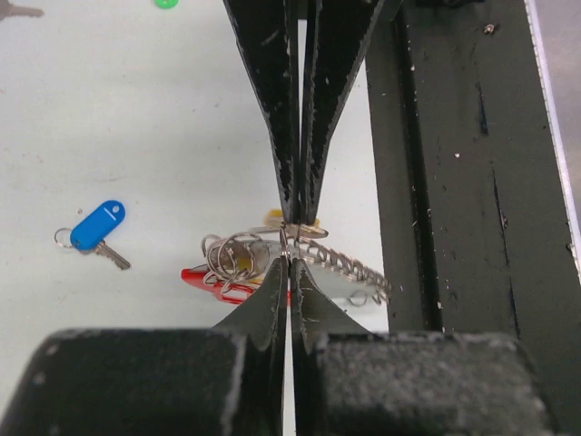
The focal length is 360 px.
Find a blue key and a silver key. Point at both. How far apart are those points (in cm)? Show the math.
Blue key: pixel (107, 215), depth ≈ 28.6 cm
Silver key: pixel (103, 250), depth ≈ 28.2 cm
Difference across the image ≈ 2.8 cm
Depth difference = 28.6 - 28.2 = 0.4 cm
Total distance = √(difference across the image² + depth difference²) = √(2.8² + 0.4²) = 2.8 cm
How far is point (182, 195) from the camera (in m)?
0.30
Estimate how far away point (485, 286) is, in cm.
28.6
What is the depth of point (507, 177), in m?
0.30
